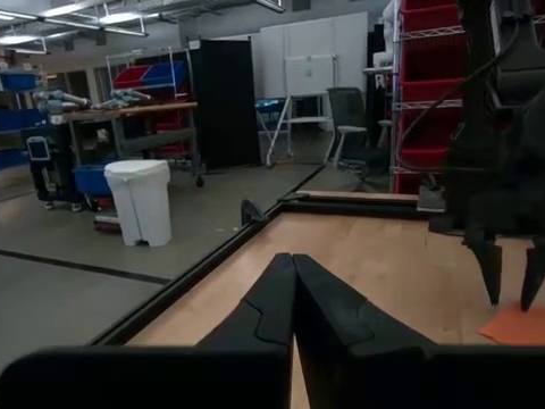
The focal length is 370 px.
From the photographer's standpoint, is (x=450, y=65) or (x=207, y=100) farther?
(x=207, y=100)

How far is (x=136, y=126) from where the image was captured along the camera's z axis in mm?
3780

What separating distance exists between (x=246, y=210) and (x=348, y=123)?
2557 mm

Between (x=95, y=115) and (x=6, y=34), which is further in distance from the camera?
(x=6, y=34)

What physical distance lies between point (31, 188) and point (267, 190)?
325.9cm

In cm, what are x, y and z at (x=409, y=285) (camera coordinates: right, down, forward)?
(18.4, 11.0, 50.1)

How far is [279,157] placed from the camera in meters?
5.296

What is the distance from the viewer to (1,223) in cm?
347.3

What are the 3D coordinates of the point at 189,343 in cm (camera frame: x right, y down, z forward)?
(-9.5, 15.7, 41.0)

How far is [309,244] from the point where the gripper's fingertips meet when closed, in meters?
0.549

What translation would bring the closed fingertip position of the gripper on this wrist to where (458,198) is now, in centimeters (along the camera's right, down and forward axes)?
(22.1, -2.8, 34.8)

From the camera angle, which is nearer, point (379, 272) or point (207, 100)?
point (379, 272)

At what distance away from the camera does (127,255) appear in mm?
2620

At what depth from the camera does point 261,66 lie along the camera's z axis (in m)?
4.978

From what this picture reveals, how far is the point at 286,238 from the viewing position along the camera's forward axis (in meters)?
0.696

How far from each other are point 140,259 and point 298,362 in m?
2.369

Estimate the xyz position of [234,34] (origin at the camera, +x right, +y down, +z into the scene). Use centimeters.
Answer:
(-57.5, -254.8, 550.4)

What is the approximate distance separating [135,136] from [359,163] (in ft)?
7.434

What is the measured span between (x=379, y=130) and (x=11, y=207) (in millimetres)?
3980

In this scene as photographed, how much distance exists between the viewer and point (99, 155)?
3.498m

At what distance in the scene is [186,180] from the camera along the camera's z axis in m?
4.686

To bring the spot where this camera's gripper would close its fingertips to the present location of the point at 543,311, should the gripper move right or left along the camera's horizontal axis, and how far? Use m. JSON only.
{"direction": "right", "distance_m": 0.304}

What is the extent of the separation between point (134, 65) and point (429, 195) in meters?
5.388

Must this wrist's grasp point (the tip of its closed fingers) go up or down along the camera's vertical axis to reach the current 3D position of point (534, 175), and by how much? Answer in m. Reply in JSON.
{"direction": "up", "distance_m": 0.051}

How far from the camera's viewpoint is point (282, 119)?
16.487ft

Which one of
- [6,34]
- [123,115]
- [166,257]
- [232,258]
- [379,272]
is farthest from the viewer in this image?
[6,34]

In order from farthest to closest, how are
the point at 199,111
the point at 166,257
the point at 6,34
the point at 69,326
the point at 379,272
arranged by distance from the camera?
the point at 6,34
the point at 199,111
the point at 166,257
the point at 69,326
the point at 379,272
